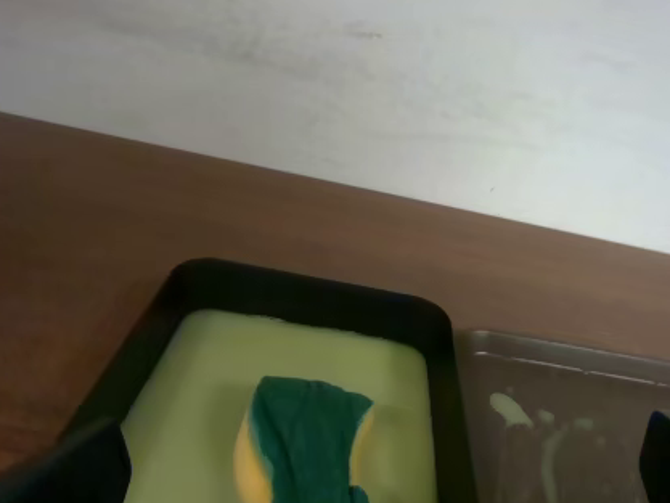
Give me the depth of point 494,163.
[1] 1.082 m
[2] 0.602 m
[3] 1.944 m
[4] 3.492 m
2
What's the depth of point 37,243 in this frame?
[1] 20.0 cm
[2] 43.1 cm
2
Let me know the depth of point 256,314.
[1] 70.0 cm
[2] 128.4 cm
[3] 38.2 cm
3
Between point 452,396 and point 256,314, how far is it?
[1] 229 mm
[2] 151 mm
2
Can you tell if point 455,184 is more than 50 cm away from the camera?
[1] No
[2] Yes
2
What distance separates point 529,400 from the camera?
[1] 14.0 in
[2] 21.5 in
1
